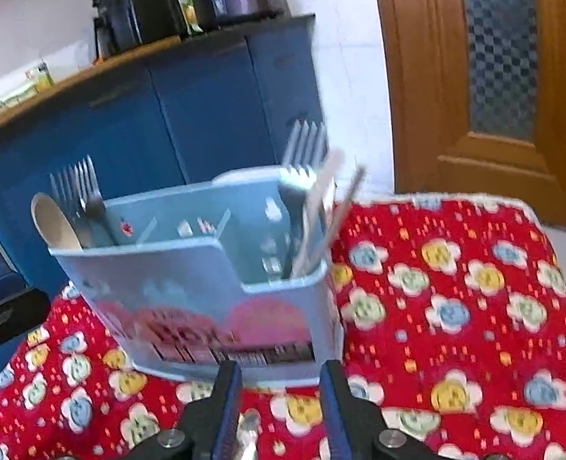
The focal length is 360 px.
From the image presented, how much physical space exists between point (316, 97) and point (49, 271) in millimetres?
1167

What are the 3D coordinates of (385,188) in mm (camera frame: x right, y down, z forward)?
(446, -191, 1537)

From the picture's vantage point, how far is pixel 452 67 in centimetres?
106.3

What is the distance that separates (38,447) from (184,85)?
2.708ft

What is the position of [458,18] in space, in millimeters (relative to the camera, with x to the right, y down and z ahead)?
(574, -728, 948)

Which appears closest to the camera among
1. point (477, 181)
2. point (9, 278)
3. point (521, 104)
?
point (9, 278)

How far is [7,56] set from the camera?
0.781 meters

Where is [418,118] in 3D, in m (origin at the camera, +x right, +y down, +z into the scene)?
(0.502, -0.428, 1.241)

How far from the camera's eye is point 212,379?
0.259 meters

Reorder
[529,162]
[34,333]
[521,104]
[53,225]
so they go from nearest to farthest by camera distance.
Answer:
[53,225] → [34,333] → [521,104] → [529,162]

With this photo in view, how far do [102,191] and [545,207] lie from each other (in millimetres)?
1453

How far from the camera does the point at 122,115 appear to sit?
2.300ft

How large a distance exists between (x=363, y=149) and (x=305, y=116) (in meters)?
0.302

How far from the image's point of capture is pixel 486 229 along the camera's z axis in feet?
1.131

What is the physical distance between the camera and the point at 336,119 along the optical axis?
145.9 cm

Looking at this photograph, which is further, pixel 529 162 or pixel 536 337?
pixel 529 162

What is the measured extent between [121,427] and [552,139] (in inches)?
55.36

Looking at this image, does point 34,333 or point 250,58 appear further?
point 250,58

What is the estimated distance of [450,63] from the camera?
1.058 metres

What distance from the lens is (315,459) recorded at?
0.192m

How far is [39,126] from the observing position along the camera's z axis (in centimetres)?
53.9

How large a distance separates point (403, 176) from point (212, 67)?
879mm

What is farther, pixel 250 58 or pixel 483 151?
pixel 483 151
